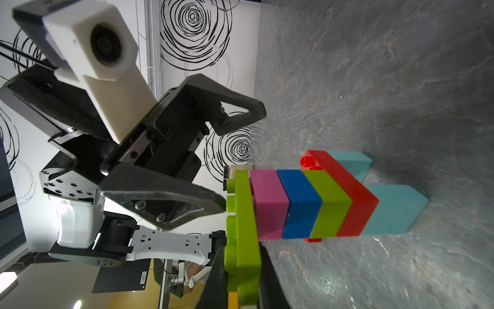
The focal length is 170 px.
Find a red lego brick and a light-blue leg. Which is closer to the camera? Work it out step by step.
Red lego brick: pixel (318, 159), depth: about 15.0 cm
Light-blue leg: pixel (402, 204), depth: about 11.1 cm
Compare the depths: 11.1 < 15.0
Answer: light-blue leg
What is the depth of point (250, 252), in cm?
7.0
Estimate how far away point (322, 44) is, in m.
0.235
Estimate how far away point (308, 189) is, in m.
0.113
